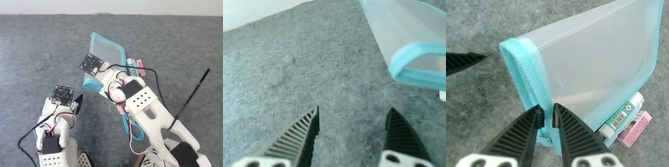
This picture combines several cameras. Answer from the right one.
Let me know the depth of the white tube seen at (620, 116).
Depth: 0.228 m.
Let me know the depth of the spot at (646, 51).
Depth: 0.233 m.
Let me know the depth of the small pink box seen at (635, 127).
Depth: 0.232 m.
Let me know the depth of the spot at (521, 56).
Depth: 0.106 m.
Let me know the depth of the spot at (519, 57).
Depth: 0.106 m.
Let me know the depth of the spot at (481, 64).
Depth: 0.201 m.
